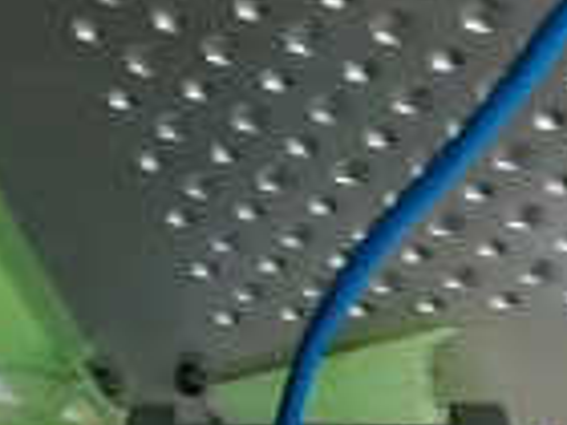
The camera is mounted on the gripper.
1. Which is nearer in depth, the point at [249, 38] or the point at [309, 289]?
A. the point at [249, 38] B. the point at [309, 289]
A
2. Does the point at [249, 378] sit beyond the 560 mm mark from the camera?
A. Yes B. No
B
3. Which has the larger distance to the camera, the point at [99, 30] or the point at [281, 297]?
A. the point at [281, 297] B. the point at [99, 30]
A
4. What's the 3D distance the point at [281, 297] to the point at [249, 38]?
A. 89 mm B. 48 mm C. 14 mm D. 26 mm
A
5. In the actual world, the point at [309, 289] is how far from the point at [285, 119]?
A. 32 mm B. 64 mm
B
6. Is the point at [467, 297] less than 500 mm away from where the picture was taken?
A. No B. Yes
B
